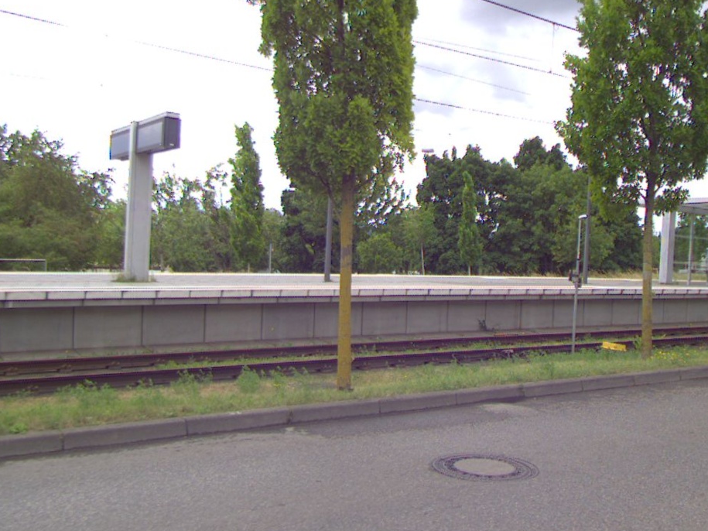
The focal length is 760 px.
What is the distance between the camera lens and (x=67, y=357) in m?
11.7

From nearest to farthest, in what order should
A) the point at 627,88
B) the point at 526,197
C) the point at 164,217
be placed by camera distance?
the point at 627,88 < the point at 164,217 < the point at 526,197

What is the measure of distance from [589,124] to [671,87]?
131cm

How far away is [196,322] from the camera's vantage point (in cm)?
1428

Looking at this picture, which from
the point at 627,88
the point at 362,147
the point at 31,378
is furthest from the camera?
the point at 627,88

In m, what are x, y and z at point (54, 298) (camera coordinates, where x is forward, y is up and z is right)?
(12.21, -0.51, -4.82)

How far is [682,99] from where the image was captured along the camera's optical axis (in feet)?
42.1

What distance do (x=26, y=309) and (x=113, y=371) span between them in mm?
3042

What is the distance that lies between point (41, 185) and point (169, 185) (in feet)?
71.8

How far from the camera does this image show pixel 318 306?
15769 millimetres

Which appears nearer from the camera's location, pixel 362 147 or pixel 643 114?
pixel 362 147

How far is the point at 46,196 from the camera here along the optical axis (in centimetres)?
4714

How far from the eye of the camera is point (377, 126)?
30.0 ft

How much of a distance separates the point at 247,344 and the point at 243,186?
19.9 m

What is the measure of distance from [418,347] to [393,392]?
591 centimetres

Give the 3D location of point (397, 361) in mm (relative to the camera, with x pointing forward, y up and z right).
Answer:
(13004, -1571, 738)

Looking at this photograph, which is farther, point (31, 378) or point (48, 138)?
point (48, 138)

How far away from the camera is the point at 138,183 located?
15.9 metres

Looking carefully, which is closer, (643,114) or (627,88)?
(627,88)

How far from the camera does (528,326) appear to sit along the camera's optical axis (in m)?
18.3

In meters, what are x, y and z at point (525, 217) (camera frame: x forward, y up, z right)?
(52.07, 3.13, 11.72)

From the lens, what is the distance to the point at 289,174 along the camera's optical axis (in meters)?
9.64

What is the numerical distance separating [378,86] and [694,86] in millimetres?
5711
